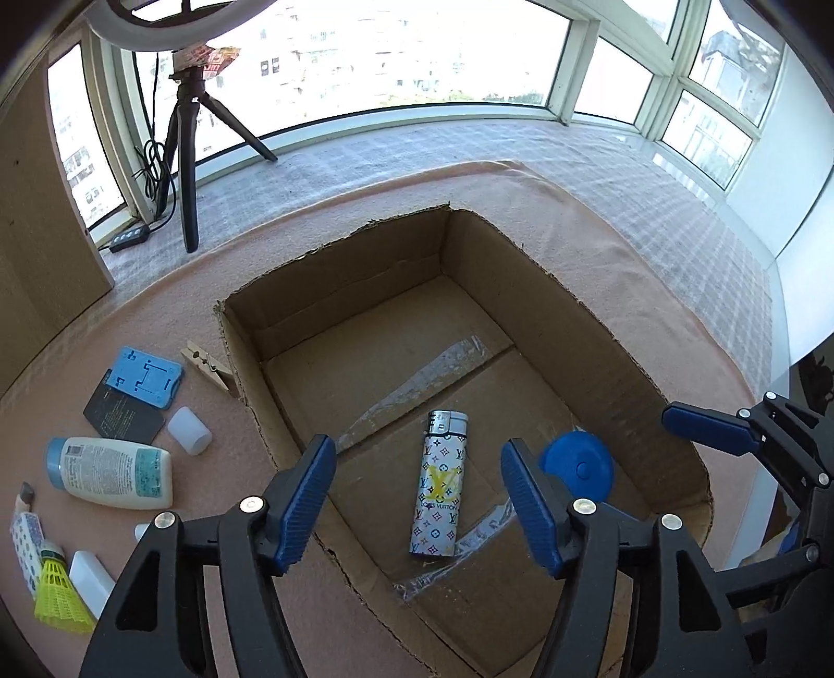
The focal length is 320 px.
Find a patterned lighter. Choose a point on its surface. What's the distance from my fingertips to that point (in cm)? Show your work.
Where the fingertips would meet: pixel (418, 439), depth ≈ 13.1 cm
Patterned lighter: pixel (432, 533), depth ≈ 14.2 cm
Forward = object depth - fingertip depth = 14.2 - 13.1 = 1.1 cm
Right of the fingertips ≈ 0.7 cm
Down from the fingertips ≈ 5.3 cm
Total distance = sqrt(forward^2 + right^2 + down^2) = sqrt(1.1^2 + 0.7^2 + 5.3^2) = 5.5 cm
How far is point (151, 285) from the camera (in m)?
0.219
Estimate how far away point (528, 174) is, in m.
0.364
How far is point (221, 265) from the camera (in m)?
0.241
